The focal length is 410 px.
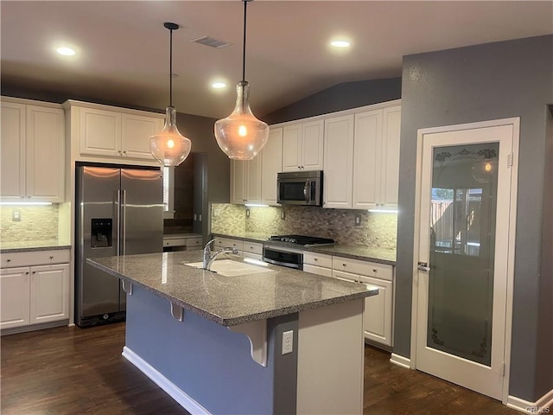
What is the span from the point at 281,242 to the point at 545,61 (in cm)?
310

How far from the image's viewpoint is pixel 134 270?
2.92m

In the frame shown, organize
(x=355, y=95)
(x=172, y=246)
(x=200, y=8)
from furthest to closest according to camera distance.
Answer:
(x=172, y=246)
(x=355, y=95)
(x=200, y=8)

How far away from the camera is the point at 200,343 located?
2781 mm

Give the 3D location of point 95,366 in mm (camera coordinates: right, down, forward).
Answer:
(-1552, 1360, 3523)

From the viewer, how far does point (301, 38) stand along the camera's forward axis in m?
3.28

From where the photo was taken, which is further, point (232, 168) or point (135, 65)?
point (232, 168)

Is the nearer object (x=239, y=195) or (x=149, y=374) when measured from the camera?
(x=149, y=374)

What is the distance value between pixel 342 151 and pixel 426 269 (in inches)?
65.9

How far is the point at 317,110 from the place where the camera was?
5.29 meters

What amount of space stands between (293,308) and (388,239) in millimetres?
2704

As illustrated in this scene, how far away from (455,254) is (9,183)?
4443 mm

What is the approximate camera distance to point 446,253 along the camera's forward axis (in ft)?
11.1

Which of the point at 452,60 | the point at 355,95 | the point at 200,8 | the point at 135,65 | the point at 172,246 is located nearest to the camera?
the point at 200,8

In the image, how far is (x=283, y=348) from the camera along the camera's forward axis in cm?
214

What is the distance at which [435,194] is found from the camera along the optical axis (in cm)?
343

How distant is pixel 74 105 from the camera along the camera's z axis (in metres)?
4.46

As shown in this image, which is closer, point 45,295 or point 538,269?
point 538,269

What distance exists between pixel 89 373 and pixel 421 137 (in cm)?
340

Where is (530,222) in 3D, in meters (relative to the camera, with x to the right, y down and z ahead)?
(1.78, 0.11, 2.88)

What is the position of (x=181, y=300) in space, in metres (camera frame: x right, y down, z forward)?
(-0.49, 0.48, 2.14)

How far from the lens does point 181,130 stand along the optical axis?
19.1 feet

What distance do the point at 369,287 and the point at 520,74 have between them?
1897 mm
